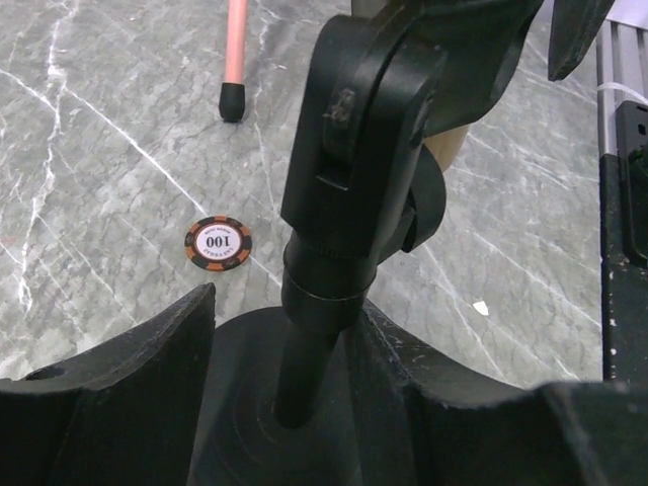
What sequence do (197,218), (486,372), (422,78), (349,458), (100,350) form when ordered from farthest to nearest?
(197,218) > (486,372) > (349,458) > (100,350) > (422,78)

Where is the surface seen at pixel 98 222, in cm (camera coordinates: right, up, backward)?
(-13.8, 1.3, -25.9)

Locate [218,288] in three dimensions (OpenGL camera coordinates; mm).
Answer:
(-61, -26, -246)

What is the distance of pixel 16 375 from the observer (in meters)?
0.20

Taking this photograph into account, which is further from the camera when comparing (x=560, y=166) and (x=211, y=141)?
(x=560, y=166)

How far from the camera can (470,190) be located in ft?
1.08

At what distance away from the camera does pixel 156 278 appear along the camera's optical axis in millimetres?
243

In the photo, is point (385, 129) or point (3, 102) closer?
point (385, 129)

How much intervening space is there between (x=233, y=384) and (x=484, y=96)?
161 millimetres

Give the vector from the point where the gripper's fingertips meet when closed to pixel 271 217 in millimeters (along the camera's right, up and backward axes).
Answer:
(-19, 35, -135)

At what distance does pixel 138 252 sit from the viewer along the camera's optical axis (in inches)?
9.88

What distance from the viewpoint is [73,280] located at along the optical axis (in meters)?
0.23

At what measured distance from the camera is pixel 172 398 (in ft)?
0.32

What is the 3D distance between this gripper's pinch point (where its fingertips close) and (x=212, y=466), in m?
0.09

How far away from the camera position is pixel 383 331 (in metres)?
0.10

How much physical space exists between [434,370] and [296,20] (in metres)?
0.44

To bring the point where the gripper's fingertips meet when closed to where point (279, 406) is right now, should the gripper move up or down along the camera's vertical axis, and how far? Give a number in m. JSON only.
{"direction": "down", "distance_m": 0.048}

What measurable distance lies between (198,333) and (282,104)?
269 millimetres

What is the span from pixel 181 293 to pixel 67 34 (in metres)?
0.29

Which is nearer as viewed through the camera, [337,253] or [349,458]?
[337,253]

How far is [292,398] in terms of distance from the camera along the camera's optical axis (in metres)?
0.16

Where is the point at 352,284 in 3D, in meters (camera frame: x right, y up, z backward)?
(0.006, -0.009, -0.100)

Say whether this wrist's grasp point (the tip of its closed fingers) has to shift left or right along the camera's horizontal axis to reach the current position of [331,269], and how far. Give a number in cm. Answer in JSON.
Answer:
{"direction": "right", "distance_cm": 1.7}

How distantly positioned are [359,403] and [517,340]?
178 millimetres

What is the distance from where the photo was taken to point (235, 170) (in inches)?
11.93

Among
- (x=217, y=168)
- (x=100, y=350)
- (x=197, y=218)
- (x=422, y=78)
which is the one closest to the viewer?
(x=422, y=78)

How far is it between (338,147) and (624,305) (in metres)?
0.29
